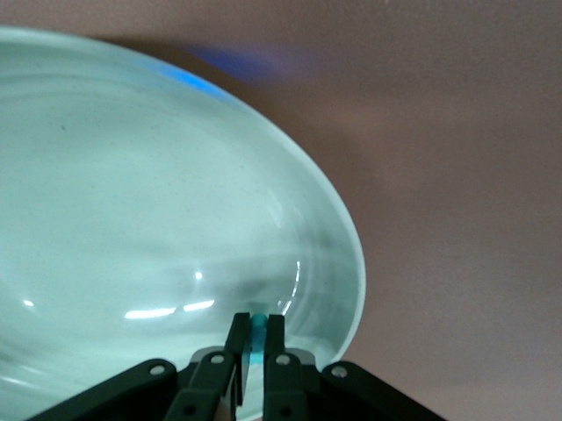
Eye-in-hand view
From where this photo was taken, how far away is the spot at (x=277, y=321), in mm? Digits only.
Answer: 149
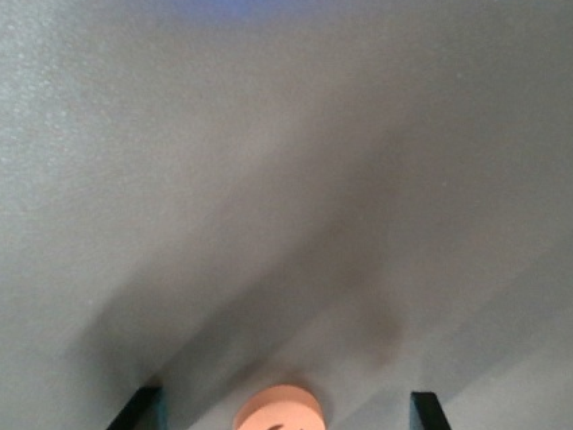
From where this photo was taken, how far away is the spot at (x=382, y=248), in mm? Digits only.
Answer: 143
